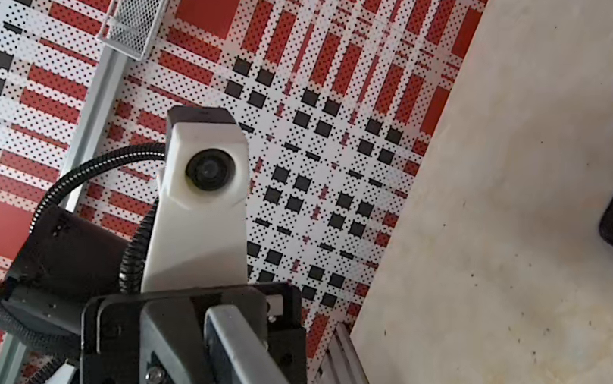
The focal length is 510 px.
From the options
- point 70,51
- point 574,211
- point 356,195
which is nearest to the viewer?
point 574,211

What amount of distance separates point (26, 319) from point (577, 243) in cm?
36.5

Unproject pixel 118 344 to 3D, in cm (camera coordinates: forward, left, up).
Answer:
(22.7, 8.0, -6.1)

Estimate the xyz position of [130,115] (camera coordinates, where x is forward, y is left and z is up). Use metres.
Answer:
(0.684, 0.232, 0.097)

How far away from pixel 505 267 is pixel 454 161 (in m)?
0.183

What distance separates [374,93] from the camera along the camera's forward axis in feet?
2.370

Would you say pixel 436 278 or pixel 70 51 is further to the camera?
pixel 70 51

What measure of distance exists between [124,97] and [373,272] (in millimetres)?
425

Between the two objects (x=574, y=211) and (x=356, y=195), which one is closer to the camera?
(x=574, y=211)

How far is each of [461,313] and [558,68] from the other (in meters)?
0.232

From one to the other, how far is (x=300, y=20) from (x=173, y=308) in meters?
0.543

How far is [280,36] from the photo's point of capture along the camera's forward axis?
0.688 metres

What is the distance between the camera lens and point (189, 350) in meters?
0.196

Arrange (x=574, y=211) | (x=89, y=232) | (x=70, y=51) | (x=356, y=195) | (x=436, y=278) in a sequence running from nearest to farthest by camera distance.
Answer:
(x=89, y=232)
(x=574, y=211)
(x=436, y=278)
(x=70, y=51)
(x=356, y=195)

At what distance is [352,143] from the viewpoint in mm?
733

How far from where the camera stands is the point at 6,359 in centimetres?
71.1

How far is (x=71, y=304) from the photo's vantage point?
0.951 ft

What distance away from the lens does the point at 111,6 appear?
2.137 ft

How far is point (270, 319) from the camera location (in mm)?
263

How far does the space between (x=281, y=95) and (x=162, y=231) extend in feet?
1.631

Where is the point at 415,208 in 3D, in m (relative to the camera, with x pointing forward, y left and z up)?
(0.653, -0.142, -0.018)

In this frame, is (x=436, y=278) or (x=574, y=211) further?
(x=436, y=278)

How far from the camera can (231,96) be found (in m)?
0.697
